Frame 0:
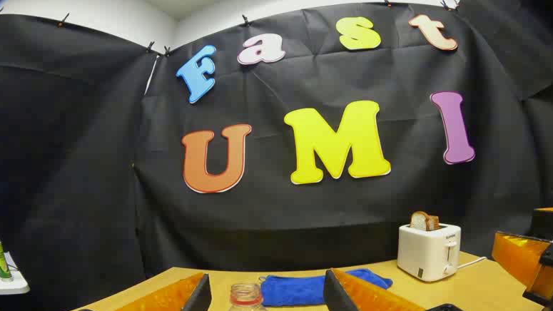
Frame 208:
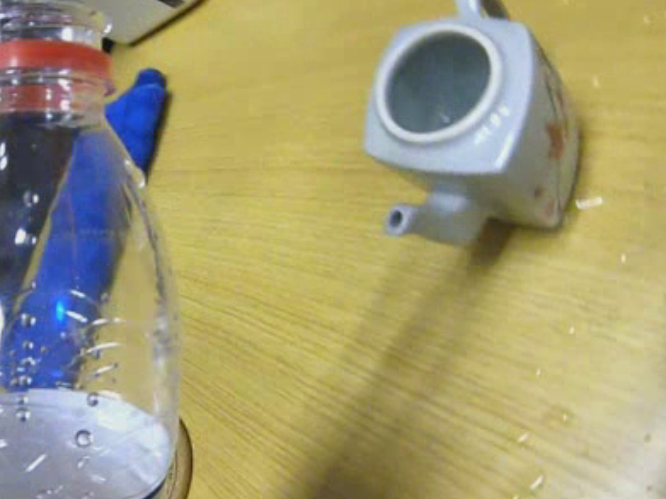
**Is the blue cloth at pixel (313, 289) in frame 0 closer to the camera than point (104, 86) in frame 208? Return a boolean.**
False

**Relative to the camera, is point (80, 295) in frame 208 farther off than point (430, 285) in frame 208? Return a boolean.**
False

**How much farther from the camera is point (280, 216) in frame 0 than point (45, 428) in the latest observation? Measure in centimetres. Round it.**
64 centimeters

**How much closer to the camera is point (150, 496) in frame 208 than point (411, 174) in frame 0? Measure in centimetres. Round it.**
58 centimeters

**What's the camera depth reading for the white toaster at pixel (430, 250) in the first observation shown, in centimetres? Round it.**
42 centimeters

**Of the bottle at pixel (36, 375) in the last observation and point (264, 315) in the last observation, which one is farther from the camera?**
Point (264, 315) in the last observation

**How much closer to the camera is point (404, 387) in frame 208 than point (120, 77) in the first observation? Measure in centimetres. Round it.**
72 centimeters

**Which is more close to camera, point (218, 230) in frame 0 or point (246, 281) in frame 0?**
Point (246, 281) in frame 0

